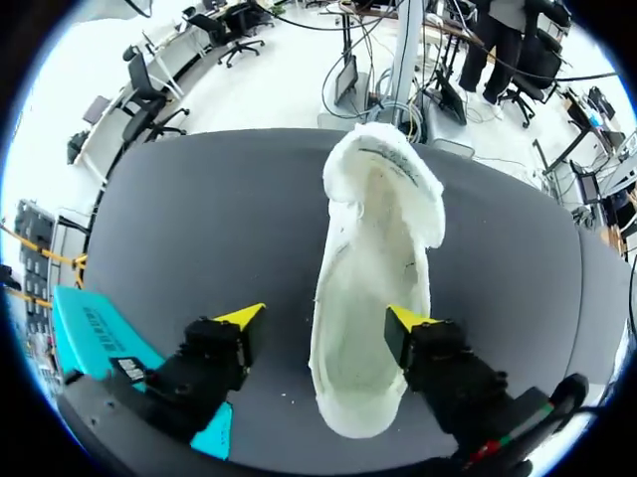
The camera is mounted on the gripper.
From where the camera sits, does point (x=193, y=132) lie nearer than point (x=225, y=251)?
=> Nope.
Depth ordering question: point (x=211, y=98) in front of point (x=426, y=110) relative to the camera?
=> Nope.
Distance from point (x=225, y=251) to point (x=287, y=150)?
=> Roughly 16.2 cm in a straight line.
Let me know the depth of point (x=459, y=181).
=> Point (x=459, y=181) sits about 23.5 cm away.
